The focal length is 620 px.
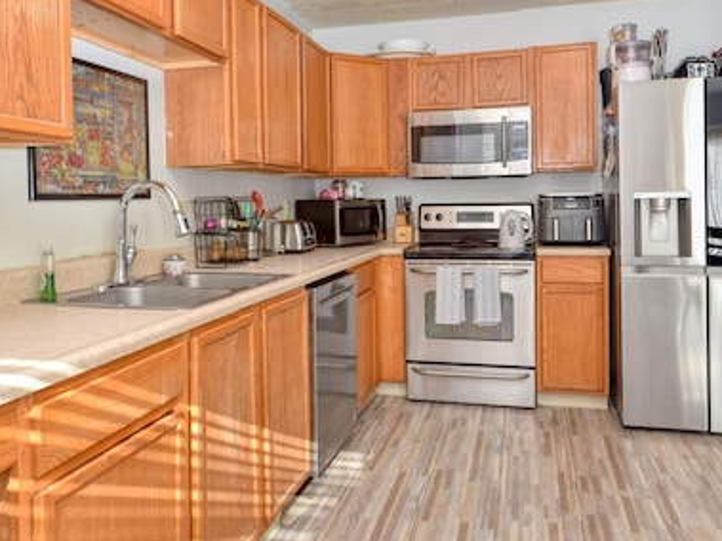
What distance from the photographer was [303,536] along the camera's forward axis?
7.06ft

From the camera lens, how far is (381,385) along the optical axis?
378 cm

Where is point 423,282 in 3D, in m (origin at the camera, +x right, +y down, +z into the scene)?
(0.36, 0.07, 3.55)

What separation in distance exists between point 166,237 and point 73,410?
1575mm

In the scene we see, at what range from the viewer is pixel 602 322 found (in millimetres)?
3407

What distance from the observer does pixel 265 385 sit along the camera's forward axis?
2.03m

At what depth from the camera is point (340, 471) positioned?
8.74ft

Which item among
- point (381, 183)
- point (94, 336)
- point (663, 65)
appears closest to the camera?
point (94, 336)

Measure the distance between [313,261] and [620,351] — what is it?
1659mm

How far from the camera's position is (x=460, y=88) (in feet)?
12.6

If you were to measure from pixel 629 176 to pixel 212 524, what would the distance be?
2461 mm

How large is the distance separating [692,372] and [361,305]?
1673 mm

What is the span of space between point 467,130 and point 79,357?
3062mm

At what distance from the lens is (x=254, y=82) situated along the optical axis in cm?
268

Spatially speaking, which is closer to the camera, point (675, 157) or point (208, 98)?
point (208, 98)

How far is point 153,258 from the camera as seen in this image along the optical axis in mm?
2440

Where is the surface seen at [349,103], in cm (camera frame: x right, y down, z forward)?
(-7, -104, 386)

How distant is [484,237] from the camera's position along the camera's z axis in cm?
391

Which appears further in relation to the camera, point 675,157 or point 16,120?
point 675,157

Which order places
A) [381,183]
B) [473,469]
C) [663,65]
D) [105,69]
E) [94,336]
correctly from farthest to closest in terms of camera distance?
[381,183]
[663,65]
[473,469]
[105,69]
[94,336]

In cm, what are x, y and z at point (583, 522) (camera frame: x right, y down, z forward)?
(78, 88, 221)

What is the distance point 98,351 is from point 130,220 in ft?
4.28

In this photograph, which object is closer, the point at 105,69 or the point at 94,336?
the point at 94,336
